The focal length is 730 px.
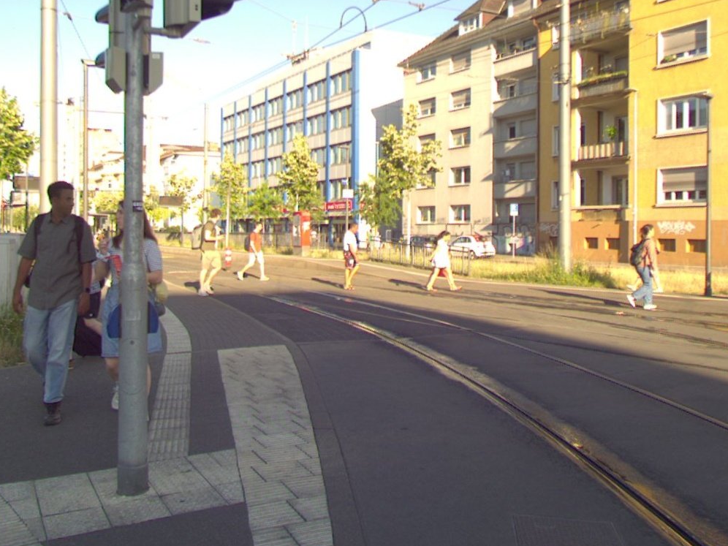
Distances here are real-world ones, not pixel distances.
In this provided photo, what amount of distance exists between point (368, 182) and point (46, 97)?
41259mm

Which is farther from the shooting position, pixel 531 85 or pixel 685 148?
pixel 531 85

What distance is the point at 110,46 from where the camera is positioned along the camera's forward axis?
3813 mm

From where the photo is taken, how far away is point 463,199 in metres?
53.4

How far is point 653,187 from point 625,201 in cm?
479

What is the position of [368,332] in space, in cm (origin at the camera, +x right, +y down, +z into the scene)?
(5, 79, 1027)

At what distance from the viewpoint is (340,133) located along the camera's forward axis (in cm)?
6846

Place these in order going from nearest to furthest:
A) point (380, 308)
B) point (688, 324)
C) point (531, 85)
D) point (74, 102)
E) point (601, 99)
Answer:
1. point (688, 324)
2. point (380, 308)
3. point (74, 102)
4. point (601, 99)
5. point (531, 85)

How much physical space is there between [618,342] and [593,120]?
36.1 m

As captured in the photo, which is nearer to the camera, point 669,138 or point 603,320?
point 603,320

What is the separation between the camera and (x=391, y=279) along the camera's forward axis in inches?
869

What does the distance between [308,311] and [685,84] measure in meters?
29.1

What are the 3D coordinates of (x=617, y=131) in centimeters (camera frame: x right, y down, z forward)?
(1334, -728, 3895)

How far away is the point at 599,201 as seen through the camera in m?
42.9

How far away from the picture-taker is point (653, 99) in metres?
36.7

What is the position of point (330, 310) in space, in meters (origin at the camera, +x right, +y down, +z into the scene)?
(-0.61, 0.65, 13.30)

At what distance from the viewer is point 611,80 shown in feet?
128

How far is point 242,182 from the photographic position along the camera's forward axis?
1794 inches

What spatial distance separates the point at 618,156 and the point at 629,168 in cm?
132

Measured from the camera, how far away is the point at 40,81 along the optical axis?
13.9 metres

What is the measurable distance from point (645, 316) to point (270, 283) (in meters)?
10.7

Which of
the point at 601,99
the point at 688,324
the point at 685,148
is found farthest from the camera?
the point at 601,99

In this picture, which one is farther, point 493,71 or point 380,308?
point 493,71
